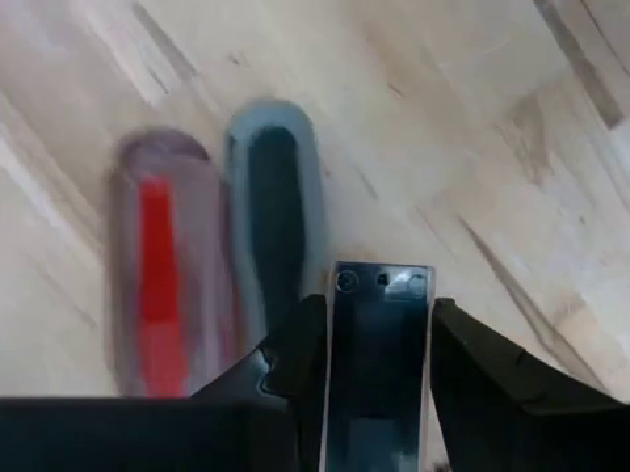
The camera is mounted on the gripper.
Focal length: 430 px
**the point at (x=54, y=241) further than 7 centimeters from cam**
yep

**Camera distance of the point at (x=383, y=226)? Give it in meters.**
0.142

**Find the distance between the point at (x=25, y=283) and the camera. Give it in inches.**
5.1

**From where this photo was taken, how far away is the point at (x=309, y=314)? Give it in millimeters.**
91

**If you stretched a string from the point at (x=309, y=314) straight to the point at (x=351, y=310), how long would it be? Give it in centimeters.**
1.0

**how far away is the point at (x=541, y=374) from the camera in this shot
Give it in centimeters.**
6.3

